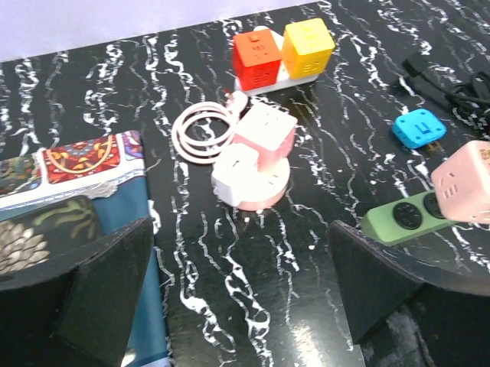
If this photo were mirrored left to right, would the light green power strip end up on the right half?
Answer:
No.
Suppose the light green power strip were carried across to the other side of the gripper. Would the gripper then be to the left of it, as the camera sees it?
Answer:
No.
